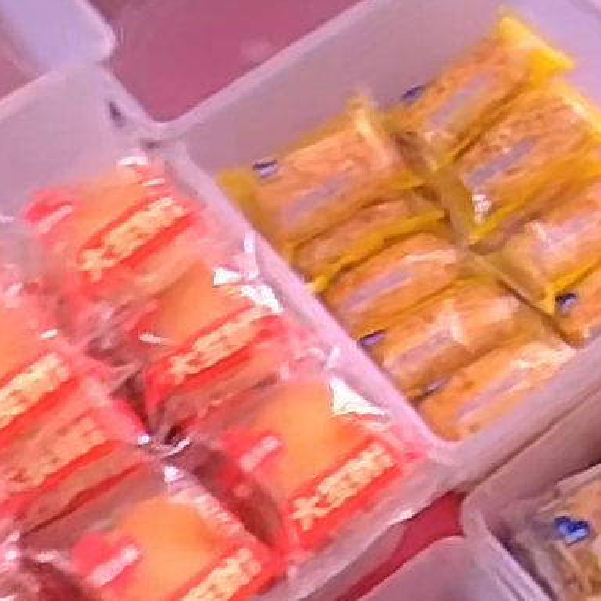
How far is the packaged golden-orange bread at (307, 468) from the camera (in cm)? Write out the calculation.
Edges: (241, 514), (362, 399)
True size: about 8.8 cm
Apparent size = sqrt((362 - 241)^2 + (514 - 399)^2) = 167 px
Focal length: about 1090 px
Depth = focal length * true size / apparent size = 1090 * 8.8 / 167 = 57.4 cm
